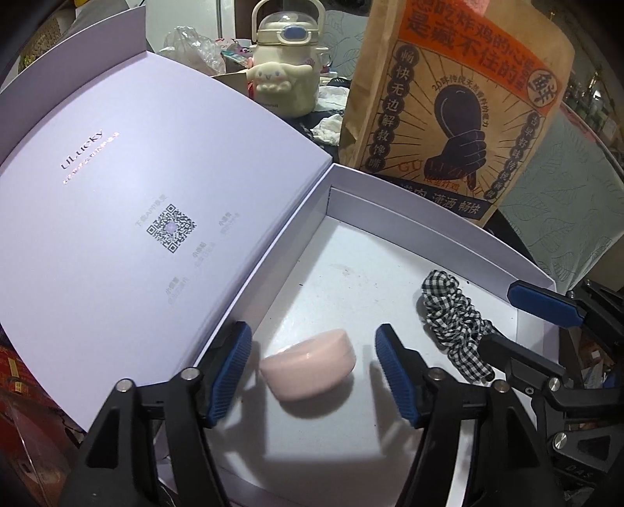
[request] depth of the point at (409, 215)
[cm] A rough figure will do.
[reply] Roughly 17 cm.
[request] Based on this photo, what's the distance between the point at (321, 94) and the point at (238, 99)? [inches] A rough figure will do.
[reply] Roughly 11 in.
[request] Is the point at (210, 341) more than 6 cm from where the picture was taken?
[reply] Yes.
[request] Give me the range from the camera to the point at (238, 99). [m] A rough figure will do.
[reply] Roughly 0.14 m.
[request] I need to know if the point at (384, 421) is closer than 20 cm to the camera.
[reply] Yes.
